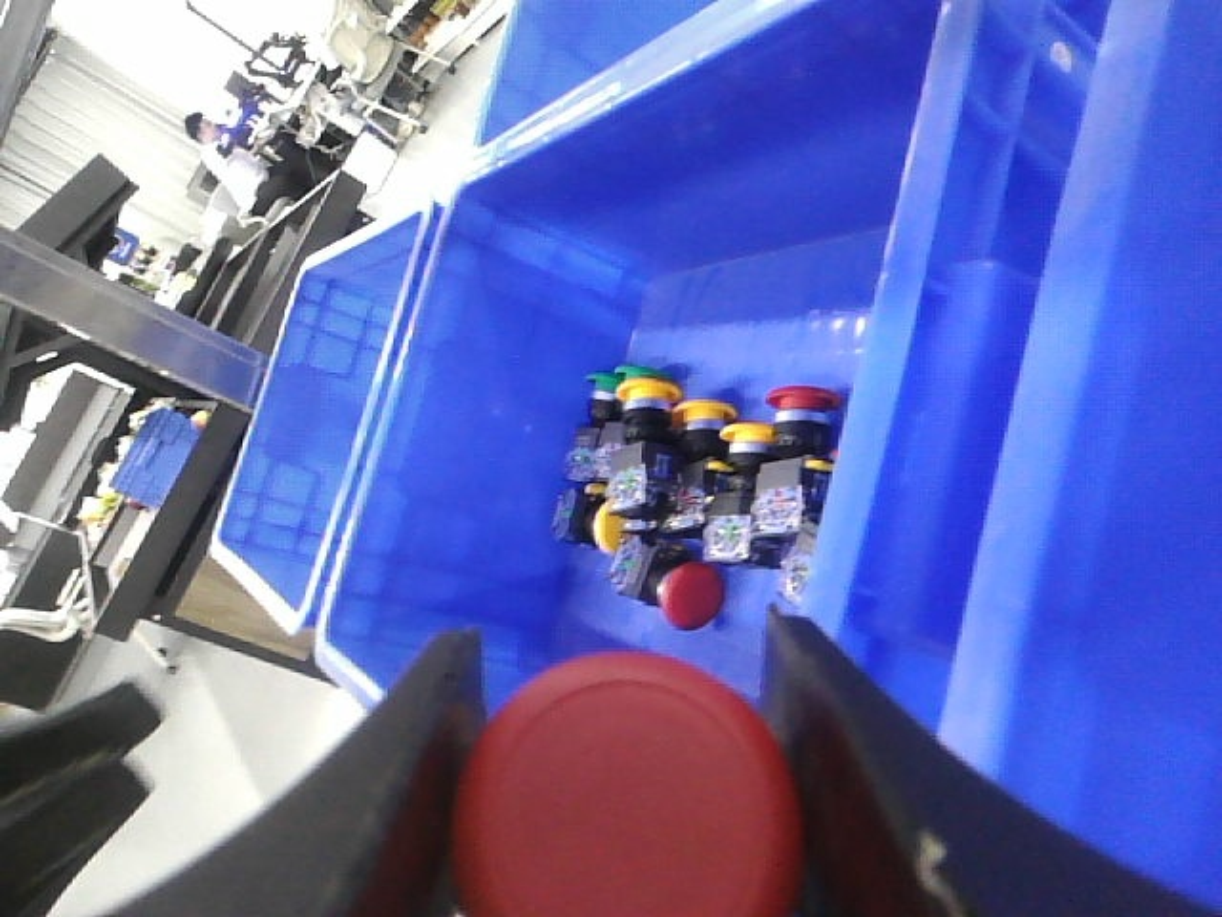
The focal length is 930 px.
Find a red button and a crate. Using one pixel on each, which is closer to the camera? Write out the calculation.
Red button: at (625, 788), depth ~ 9.1 cm
Crate: at (354, 295), depth ~ 108.5 cm
Comparison: 9.1 < 108.5
Closer: red button
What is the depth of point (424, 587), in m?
0.618
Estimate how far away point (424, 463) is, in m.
0.616
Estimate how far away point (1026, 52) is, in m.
0.253
